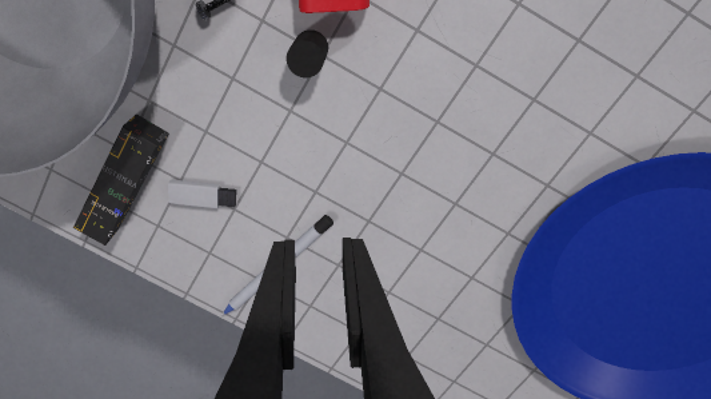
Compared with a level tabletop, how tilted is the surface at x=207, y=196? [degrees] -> 0
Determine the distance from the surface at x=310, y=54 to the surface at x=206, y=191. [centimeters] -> 12.9
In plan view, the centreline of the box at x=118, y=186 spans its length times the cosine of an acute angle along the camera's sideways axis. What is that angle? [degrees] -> 58
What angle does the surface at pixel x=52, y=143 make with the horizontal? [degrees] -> 79
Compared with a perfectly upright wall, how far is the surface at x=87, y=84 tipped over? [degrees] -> 40
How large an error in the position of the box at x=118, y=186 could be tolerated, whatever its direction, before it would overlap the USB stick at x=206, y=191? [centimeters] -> 1.6
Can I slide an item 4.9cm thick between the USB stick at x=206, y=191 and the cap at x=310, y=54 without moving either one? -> yes
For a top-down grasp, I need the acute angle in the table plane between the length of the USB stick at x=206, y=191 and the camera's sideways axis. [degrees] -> 5
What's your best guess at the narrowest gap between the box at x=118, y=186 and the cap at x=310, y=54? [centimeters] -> 10.2
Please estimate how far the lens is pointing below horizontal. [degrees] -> 64
